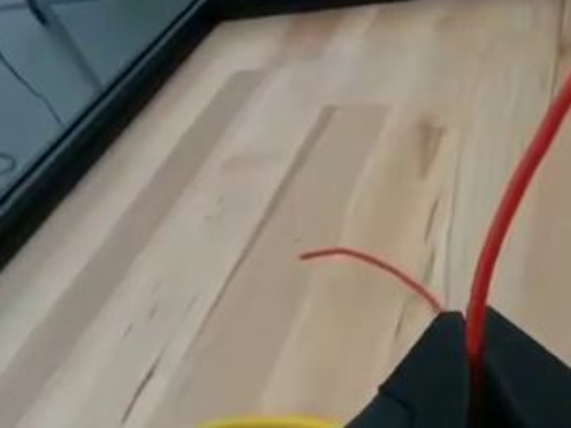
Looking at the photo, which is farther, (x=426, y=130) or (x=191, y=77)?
(x=191, y=77)

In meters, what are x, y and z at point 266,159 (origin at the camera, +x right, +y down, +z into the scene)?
(-0.009, -0.029, 0.346)

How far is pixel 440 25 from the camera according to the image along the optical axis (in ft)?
1.277

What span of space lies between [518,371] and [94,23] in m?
3.091

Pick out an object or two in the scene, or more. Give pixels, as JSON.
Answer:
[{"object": "red cord", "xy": [476, 318]}, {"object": "yellow cord", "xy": [253, 425]}]

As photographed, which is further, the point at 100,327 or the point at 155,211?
the point at 155,211

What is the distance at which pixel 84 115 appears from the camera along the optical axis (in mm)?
420

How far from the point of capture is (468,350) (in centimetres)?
8.2

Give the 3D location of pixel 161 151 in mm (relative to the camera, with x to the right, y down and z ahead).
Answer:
(-71, -37, 392)

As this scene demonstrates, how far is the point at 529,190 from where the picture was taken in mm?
258

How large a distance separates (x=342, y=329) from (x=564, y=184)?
115 mm

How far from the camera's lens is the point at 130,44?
8.550 ft

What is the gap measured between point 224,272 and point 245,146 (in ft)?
0.318

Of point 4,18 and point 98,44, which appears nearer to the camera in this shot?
point 98,44

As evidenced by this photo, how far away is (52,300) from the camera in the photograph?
1.055ft

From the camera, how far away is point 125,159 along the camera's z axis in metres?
0.399

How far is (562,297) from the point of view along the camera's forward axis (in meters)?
0.213

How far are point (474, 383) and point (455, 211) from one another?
194 millimetres
